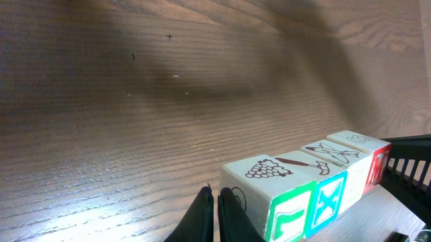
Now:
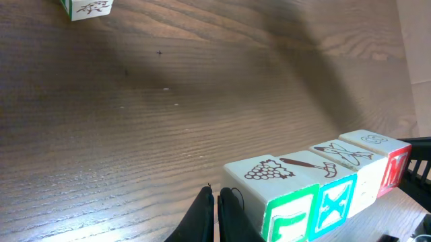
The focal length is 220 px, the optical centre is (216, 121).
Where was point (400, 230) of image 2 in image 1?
[409, 227]
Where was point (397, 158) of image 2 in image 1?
moved
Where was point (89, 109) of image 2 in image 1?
[93, 97]
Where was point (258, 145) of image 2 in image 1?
[271, 138]
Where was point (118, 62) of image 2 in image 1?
[125, 45]
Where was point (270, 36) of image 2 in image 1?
[286, 22]
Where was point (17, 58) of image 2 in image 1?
[12, 37]
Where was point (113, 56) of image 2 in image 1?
[119, 39]
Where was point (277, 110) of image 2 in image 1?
[292, 102]
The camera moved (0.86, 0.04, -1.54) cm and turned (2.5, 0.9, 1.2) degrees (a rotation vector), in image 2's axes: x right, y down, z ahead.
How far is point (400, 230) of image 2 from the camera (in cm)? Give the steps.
Same point in image 1: (409, 227)
Lens distortion: small
Without the rotation = (409, 227) rotated by (-2.5, -0.9, -1.2) degrees = (409, 233)
Disparity in x = 409 - 400 = 9 px, too small to triangulate
Depth ≈ 52.8 cm
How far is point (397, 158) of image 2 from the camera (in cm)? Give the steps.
Same point in image 1: it moved, so can't triangulate
Depth ≈ 12.8 cm
